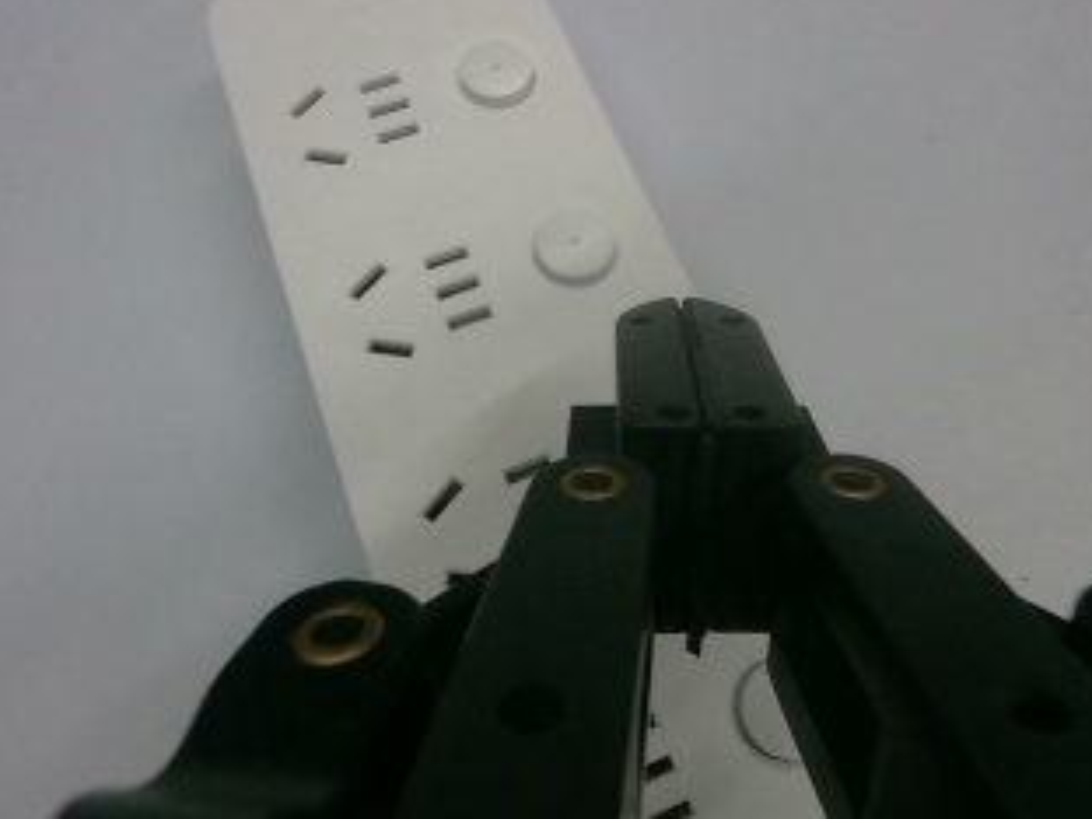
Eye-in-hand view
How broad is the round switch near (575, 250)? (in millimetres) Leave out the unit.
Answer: 14
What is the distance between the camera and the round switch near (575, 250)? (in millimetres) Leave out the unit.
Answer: 139
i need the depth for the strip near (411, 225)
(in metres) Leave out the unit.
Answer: 0.141
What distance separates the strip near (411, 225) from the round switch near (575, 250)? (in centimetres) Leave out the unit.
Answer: 3.1
